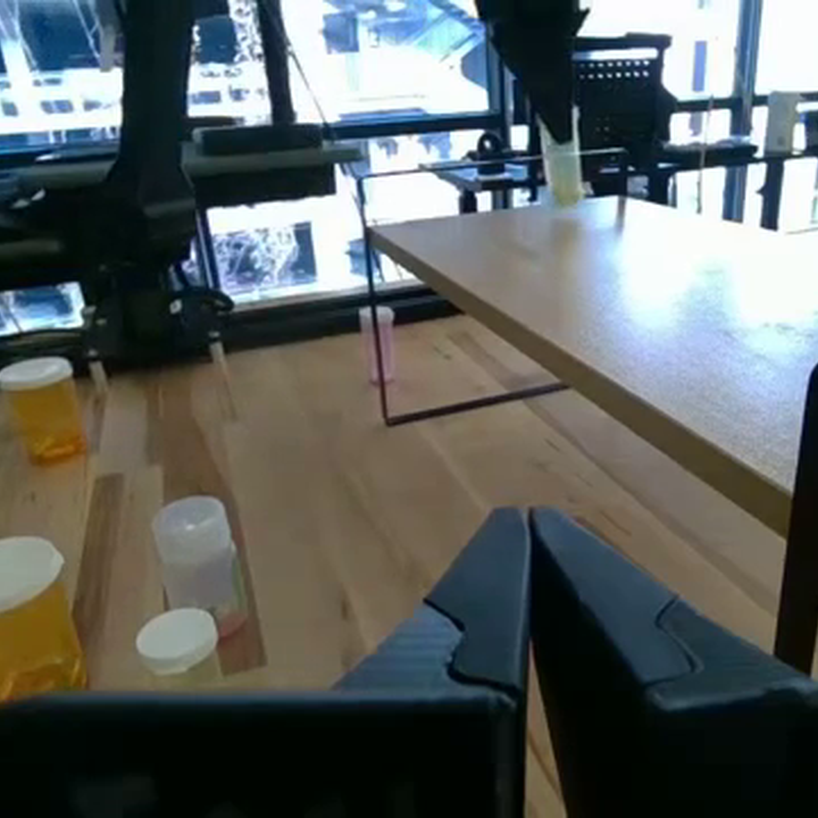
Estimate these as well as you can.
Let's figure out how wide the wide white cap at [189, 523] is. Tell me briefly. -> I'd say 0.031 m.
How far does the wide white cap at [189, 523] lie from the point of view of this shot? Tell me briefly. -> 0.324 m or so.
